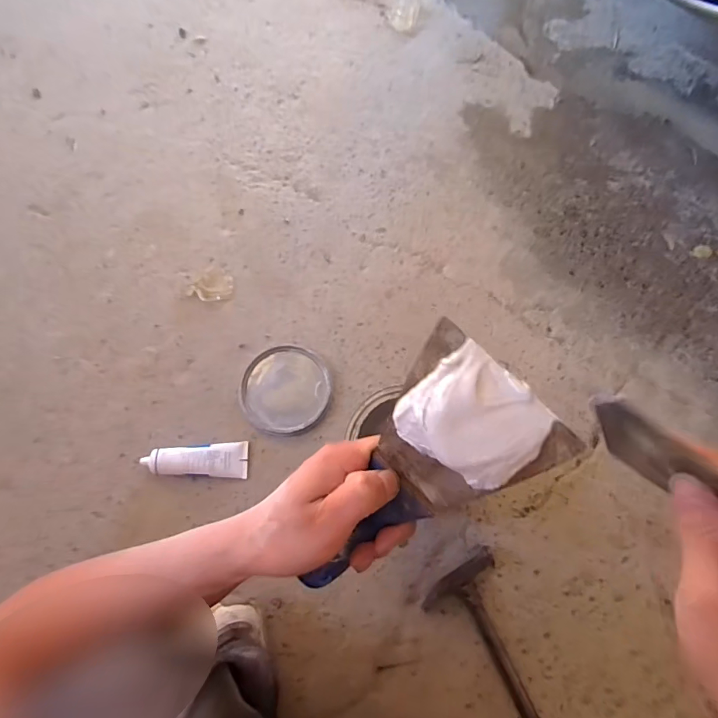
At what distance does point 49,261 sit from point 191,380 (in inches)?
13.67

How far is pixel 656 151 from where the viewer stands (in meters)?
0.907

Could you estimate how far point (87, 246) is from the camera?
786 mm

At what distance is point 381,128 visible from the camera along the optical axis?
891mm

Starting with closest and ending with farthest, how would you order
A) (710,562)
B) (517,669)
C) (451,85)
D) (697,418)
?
(710,562), (517,669), (697,418), (451,85)

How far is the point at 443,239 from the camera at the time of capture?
81.6cm

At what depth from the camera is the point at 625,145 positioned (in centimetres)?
90.6

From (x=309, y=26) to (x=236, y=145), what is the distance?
35.5cm

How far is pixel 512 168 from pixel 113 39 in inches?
34.14

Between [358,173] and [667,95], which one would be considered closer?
[358,173]

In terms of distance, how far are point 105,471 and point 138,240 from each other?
1.308 feet

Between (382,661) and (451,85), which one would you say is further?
(451,85)

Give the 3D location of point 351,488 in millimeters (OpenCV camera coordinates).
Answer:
(-4, 74, 254)

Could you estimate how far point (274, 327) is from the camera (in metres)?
0.739

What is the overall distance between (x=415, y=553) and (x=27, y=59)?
3.979 feet

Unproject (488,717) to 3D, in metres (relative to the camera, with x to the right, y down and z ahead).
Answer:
(0.176, 0.485, 0.605)

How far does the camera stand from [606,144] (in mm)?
903

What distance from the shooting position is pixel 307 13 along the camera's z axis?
38.53 inches

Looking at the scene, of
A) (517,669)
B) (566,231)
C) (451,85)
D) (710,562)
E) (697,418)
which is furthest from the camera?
(451,85)

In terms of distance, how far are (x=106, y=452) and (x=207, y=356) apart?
0.676 feet

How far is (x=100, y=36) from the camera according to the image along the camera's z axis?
36.75 inches

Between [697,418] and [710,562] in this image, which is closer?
[710,562]

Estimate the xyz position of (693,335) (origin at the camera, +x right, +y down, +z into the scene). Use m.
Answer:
(0.584, -0.040, 0.781)
